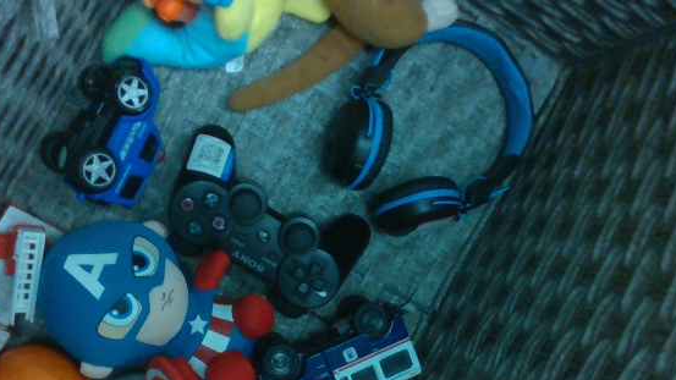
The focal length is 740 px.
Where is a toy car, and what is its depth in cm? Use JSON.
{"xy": [106, 153], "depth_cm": 45.1}
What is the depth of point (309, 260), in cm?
50.5
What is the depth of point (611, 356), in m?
0.390
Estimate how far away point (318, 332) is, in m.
0.560
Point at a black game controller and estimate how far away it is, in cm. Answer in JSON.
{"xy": [218, 210], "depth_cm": 49.2}
